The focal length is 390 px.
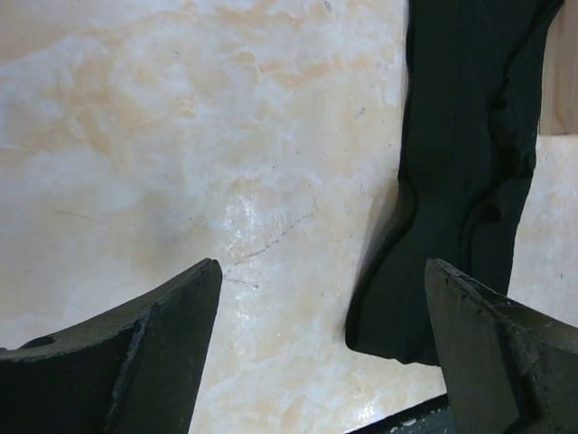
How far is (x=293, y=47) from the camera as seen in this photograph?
0.233 metres

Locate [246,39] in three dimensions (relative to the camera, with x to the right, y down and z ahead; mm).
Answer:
(-23, -98, 218)

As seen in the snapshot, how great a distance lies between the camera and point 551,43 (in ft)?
1.159

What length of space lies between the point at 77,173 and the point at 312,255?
13.8 cm

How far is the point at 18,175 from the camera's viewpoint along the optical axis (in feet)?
0.578

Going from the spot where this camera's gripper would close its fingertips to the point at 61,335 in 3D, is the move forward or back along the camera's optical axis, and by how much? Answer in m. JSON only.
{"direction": "back", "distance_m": 0.068}

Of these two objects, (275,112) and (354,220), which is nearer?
(275,112)

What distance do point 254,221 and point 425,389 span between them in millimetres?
217

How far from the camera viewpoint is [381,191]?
276mm

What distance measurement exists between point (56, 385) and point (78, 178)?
0.480 ft

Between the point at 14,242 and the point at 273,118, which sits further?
the point at 273,118

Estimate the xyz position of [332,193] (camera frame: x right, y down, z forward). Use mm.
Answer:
(29, -15, 255)

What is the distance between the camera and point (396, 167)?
280mm

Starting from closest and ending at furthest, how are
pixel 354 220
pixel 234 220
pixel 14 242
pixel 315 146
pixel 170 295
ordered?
1. pixel 170 295
2. pixel 14 242
3. pixel 234 220
4. pixel 315 146
5. pixel 354 220

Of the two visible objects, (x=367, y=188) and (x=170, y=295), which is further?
(x=367, y=188)

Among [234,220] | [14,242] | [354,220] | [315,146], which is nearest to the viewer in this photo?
[14,242]

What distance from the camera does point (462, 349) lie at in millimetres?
104

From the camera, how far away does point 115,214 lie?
19.6 cm

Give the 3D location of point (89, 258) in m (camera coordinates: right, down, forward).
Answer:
(-0.094, 0.019, 0.192)

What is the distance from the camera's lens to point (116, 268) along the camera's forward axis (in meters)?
0.198

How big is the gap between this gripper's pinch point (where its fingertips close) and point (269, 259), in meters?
0.093

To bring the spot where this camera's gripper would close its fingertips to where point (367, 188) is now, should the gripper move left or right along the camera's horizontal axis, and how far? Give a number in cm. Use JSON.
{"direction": "right", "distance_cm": 4.2}

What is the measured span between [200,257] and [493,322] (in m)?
0.163

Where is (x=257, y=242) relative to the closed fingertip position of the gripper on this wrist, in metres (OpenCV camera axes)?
(-0.031, -0.004, 0.084)

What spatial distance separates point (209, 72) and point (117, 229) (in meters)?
0.093

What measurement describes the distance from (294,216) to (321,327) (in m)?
0.079

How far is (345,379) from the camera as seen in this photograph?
276mm
